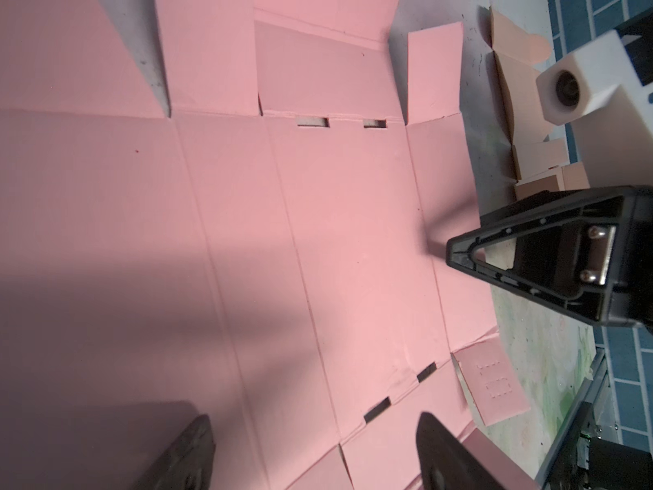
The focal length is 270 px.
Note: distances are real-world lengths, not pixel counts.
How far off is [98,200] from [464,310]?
0.222 m

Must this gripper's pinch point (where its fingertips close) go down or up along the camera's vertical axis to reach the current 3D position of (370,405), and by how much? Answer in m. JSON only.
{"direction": "down", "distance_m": 0.023}

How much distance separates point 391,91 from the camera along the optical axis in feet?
0.633

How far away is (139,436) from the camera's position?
0.081 m

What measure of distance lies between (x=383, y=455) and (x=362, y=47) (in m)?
0.224

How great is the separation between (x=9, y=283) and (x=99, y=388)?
36 millimetres

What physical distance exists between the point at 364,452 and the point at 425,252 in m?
0.120

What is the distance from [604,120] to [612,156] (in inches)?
0.75

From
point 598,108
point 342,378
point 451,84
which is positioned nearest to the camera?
point 342,378

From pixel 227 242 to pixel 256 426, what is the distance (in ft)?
0.230

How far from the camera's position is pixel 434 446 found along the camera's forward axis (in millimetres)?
75

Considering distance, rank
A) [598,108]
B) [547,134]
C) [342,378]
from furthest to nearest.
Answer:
1. [547,134]
2. [598,108]
3. [342,378]

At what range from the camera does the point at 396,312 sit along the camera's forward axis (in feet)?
0.548

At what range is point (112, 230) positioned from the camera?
0.086 meters

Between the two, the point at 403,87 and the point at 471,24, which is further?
the point at 471,24

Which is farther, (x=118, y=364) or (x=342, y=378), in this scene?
(x=342, y=378)

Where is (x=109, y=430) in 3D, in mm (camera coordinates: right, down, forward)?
(-67, 54, 77)

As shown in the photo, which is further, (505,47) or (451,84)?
(505,47)

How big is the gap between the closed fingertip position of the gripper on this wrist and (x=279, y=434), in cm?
3.0

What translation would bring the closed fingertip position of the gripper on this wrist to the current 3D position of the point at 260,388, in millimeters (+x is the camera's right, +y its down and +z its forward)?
(-21, -3, 19)

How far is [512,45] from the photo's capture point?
38.0cm

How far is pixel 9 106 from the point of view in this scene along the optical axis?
0.076m

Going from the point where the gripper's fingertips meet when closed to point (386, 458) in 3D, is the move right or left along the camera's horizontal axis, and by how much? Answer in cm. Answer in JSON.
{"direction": "right", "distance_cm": 3.9}

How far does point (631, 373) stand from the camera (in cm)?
55.8

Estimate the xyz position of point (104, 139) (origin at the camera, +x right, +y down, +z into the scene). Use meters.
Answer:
(-0.073, -0.032, 0.089)

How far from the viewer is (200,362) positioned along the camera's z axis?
0.096m

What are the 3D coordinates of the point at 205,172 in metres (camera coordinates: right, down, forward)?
(-0.048, -0.026, 0.107)
